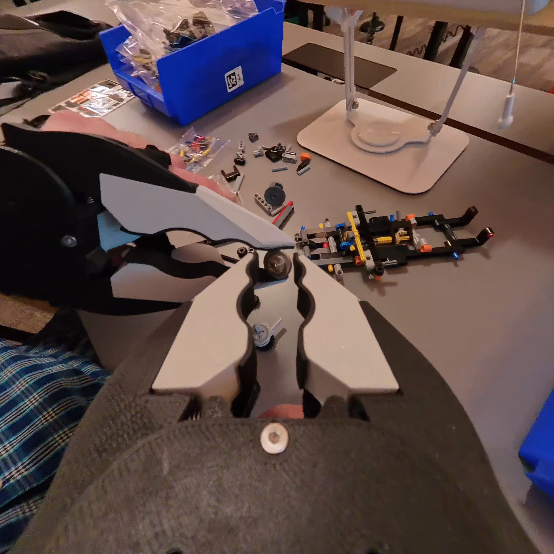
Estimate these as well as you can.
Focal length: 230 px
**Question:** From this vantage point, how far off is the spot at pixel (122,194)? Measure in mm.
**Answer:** about 108 mm

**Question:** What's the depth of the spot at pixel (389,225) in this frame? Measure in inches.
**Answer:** about 11.0 in

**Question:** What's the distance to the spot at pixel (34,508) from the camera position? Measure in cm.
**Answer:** about 12.9 cm

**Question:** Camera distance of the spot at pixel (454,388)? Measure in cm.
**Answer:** about 20.3 cm

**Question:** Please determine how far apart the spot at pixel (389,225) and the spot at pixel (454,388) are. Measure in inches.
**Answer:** about 7.0 in

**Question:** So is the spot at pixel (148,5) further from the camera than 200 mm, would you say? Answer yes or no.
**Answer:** yes

